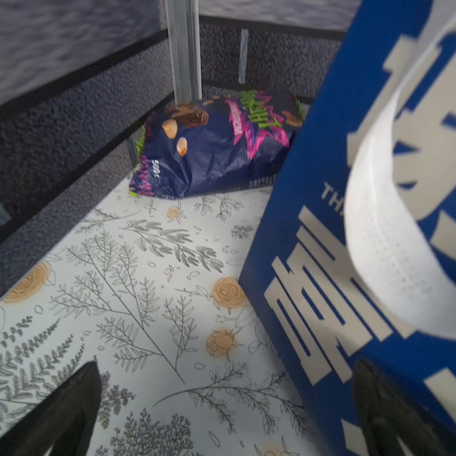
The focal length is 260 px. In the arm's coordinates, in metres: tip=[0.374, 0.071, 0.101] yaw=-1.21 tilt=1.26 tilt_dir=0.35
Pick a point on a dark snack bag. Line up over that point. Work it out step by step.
Dark snack bag: pixel (209, 149)
Spot straight below the gripper: (219, 422)
Gap right in the image ≈ -0.012 m
Gap up in the image ≈ 0.210 m
Image right, in the arm's axes = (cos(yaw), sin(yaw)) = (cos(-1.21), sin(-1.21)) = (0.353, -0.936)
Image up, in the arm's axes = (-sin(yaw), cos(yaw)) = (0.936, 0.353)
Move = gap right × image right + gap up × image up = -0.012 × (0.353, -0.936) + 0.210 × (0.936, 0.353) = (0.192, 0.085) m
Goal = tip + move = (0.374, 0.071) + (0.192, 0.085) = (0.566, 0.156) m
Length of the move = √(0.192² + 0.085²) = 0.210 m
Lined up already (within 0.02 m)? 0.210 ≥ 0.02, so no
